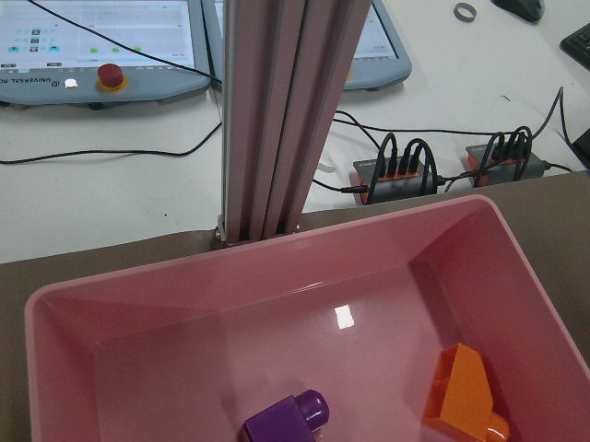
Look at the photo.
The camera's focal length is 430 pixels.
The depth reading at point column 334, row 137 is 60.8cm.
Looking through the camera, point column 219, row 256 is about 27.4cm away.
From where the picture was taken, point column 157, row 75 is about 56.9cm away.
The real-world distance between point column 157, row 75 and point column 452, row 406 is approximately 51.3cm.
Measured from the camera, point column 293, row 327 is 35.8cm away.
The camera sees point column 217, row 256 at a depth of 27.3cm.
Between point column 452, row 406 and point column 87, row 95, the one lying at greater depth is point column 87, row 95.
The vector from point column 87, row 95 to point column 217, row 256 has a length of 38.3cm.
